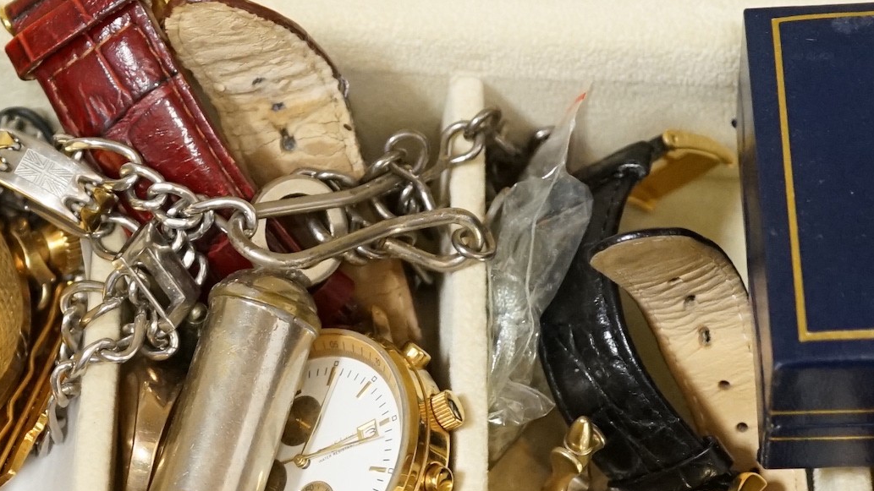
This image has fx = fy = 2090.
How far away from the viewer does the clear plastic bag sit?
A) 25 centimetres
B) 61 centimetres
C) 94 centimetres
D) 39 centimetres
D
